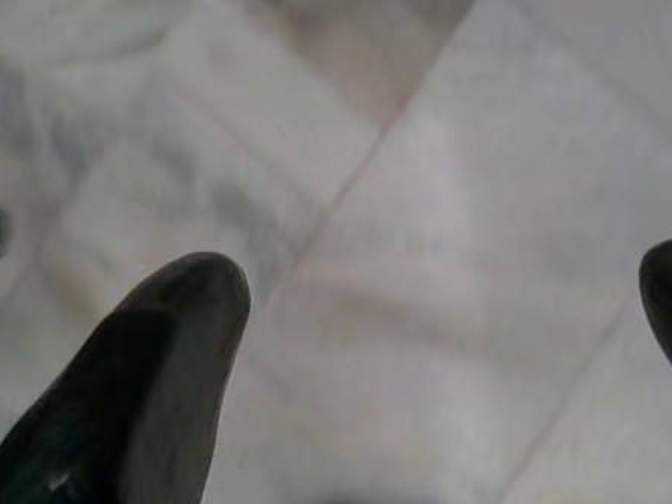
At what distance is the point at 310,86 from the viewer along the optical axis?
716 mm

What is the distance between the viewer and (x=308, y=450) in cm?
65.2

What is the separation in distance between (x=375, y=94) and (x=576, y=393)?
39.4cm

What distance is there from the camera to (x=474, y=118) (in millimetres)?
687

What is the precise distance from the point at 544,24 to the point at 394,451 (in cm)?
50.6

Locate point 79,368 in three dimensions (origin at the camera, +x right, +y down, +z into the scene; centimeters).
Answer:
(-2.8, 1.3, 6.6)

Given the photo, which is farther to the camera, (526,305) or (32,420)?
(526,305)

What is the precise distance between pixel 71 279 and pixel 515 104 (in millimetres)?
548

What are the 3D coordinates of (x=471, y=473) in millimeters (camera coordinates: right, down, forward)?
(141, 230, 629)

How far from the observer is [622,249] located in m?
0.647

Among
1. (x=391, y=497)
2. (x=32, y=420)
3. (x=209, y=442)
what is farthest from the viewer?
(x=391, y=497)

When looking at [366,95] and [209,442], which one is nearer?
[209,442]

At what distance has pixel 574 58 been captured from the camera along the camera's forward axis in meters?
0.685

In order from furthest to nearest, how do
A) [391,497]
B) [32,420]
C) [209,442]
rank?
[391,497]
[209,442]
[32,420]

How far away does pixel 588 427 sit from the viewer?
0.624 metres

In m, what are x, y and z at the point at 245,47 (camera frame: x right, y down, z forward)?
(-0.109, -0.247, 0.741)

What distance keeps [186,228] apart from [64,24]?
345mm

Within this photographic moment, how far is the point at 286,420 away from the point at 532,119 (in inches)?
16.85

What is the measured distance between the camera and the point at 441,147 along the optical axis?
2.252ft

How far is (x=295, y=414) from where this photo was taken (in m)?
0.658

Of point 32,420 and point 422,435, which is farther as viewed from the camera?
point 422,435

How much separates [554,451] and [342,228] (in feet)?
1.066

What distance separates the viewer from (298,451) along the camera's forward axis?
0.653 m
